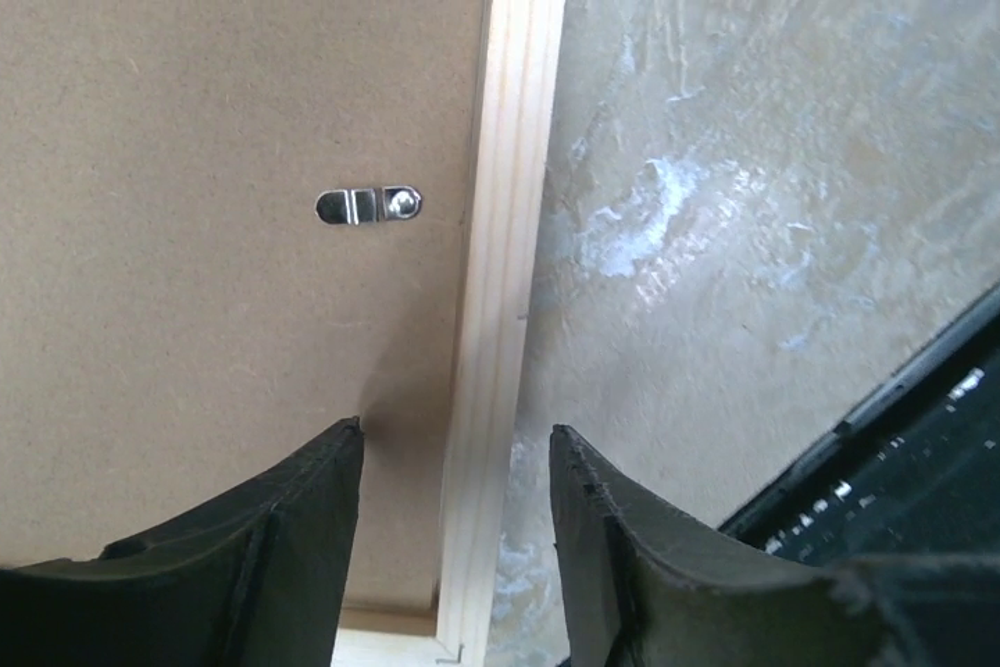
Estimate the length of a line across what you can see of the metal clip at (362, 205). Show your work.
Actual size ≈ 2.4 cm
Endpoints: (315, 209), (419, 202)
Size in pixels = √((419 − 315)² + (209 − 202)²) = 104 px
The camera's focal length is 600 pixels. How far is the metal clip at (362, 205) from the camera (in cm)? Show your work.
Distance from the camera = focal length × actual size ÷ size in pixels = 600 × 2.4 ÷ 104 = 13.8 cm
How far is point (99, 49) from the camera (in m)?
0.13
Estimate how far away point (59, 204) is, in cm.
13.9
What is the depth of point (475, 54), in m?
0.13
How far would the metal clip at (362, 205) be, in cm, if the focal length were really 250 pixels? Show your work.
Distance from the camera = focal length × actual size ÷ size in pixels = 250 × 2.4 ÷ 104 = 5.8 cm
